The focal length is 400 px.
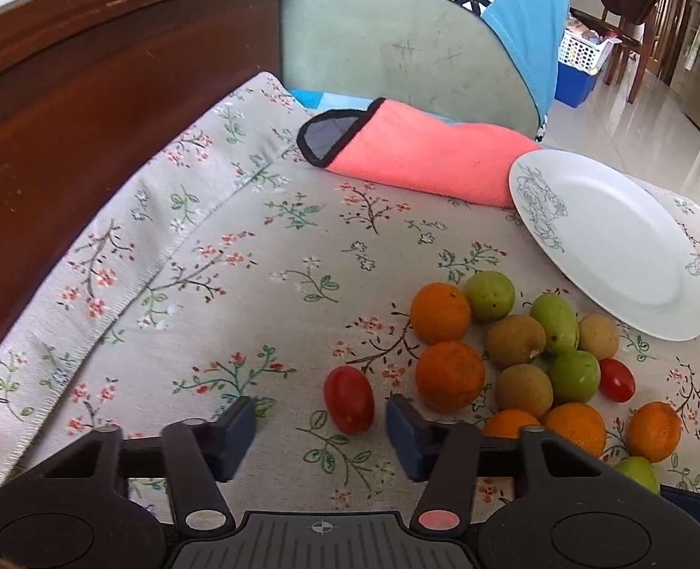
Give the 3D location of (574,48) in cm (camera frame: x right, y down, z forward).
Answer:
(95.5, -100.2, 126.4)

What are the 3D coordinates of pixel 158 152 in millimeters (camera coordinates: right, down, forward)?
(-137, -98, 254)

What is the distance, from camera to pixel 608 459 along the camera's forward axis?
15.8 cm

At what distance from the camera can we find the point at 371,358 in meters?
0.192

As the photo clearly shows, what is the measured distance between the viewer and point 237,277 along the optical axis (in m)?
0.222

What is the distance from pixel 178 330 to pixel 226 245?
0.068m

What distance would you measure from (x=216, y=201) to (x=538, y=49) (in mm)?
358

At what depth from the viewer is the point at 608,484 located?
0.202 ft

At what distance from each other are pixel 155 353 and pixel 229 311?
4.6 cm

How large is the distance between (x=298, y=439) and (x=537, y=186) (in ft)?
0.840

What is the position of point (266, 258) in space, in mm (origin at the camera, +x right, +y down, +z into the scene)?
(-49, -15, 233)

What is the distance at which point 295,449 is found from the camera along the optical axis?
0.523ft

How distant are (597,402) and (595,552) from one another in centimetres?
16.6

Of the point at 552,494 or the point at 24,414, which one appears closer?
the point at 552,494

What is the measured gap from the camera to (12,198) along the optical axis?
0.503 ft

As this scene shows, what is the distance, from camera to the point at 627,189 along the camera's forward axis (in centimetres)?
31.1

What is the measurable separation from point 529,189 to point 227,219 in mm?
222

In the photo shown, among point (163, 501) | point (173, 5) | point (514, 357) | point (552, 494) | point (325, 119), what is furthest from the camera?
point (325, 119)

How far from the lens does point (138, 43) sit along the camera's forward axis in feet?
0.666

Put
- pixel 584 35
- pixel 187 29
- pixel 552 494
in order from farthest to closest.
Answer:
pixel 584 35 → pixel 187 29 → pixel 552 494

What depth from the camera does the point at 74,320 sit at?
17.4 cm

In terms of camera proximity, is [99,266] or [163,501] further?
[99,266]

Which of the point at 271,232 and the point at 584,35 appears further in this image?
the point at 584,35
